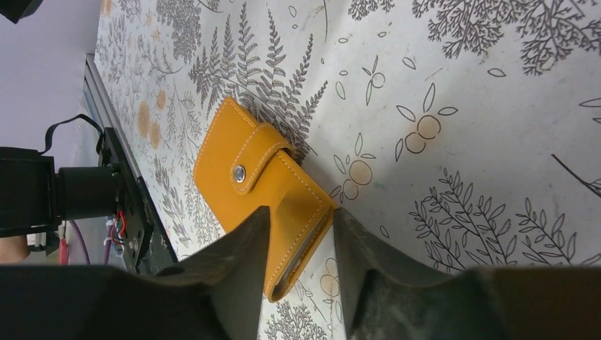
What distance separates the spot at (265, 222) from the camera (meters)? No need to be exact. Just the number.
0.13

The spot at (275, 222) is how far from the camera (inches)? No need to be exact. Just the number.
6

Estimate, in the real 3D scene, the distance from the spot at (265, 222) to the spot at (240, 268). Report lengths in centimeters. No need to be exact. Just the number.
4

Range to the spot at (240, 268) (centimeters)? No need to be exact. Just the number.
8

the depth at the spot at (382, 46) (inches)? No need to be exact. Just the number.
5

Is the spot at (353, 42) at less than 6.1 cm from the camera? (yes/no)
no

